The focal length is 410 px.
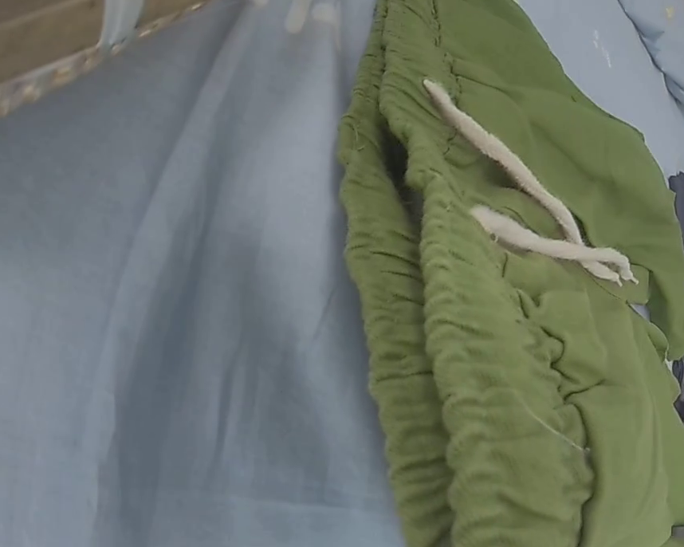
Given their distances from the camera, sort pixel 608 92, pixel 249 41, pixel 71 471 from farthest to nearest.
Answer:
pixel 608 92 → pixel 249 41 → pixel 71 471

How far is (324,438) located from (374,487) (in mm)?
33

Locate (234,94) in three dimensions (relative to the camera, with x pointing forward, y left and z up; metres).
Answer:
(0.144, 0.039, 0.062)

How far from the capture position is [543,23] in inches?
12.21

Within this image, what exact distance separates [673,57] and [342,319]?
854 millimetres

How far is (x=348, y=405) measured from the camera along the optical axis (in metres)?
0.155

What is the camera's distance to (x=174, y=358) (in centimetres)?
12.4

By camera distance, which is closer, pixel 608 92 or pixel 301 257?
pixel 301 257

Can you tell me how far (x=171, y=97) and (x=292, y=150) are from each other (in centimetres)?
4.6

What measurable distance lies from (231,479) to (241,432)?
0.016 metres

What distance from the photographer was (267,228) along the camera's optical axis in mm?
148

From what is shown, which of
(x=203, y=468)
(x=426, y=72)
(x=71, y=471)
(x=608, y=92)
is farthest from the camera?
(x=608, y=92)

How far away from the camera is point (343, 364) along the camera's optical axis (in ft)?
0.517

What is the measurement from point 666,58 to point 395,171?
0.803 meters

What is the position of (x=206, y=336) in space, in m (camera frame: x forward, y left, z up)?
(0.131, 0.043, -0.019)

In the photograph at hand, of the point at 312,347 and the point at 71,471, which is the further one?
the point at 312,347

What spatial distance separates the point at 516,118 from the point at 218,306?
177 millimetres

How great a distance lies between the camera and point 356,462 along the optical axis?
0.153 meters

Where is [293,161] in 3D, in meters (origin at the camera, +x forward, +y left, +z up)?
(0.157, 0.018, 0.041)

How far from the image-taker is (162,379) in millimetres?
120

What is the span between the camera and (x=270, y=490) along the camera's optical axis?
0.132 metres

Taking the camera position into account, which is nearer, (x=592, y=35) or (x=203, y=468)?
(x=203, y=468)

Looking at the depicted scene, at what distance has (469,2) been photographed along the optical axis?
225mm
